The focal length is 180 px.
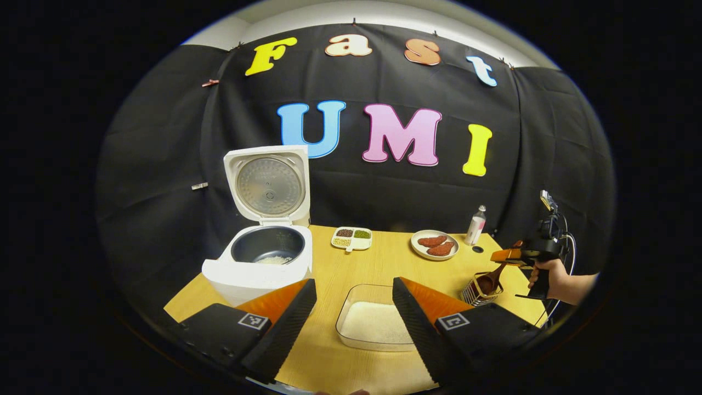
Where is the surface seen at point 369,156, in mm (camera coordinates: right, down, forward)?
(86, -227, 753)

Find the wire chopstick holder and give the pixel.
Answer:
(476, 293)

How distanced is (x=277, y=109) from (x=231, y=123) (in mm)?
297

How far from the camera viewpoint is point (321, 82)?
62.9 cm

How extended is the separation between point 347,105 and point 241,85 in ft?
2.165

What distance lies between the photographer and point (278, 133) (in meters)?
0.751

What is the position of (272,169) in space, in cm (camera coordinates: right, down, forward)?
(-20.9, -9.4, 42.8)

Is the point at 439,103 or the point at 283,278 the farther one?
the point at 439,103

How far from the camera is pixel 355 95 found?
64.7 centimetres

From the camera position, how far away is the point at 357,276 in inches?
19.45

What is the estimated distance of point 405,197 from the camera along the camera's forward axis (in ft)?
2.641

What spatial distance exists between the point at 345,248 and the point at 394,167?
1.474ft

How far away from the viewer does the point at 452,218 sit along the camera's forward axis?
0.813 metres

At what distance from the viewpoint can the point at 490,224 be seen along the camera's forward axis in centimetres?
80.5

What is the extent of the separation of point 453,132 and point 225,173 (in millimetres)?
1223

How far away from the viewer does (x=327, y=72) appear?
60.4cm

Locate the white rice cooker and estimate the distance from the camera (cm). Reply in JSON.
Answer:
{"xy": [258, 266], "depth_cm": 27.3}

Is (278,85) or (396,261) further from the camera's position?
(278,85)

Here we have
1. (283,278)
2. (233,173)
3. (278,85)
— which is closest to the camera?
(283,278)
